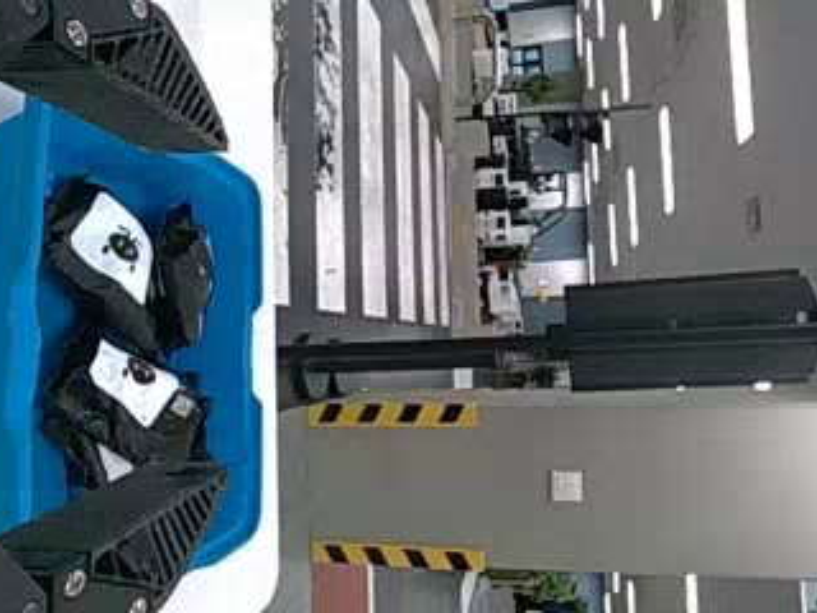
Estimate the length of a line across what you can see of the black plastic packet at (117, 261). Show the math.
Physical size ≈ 5.9 cm
Edge pixels: (83, 292), (146, 236)
Apparent size = √((146 − 83)² + (292 − 236)²) = 84 px
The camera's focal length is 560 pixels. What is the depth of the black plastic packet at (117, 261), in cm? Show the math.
Depth = focal length × physical size / apparent size = 560 × 5.9 / 84 = 39.3 cm
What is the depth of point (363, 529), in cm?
249.0
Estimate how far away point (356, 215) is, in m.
3.407
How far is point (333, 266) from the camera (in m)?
2.993
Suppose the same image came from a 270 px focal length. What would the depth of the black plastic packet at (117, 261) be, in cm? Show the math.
Depth = focal length × physical size / apparent size = 270 × 5.9 / 84 = 19.0 cm
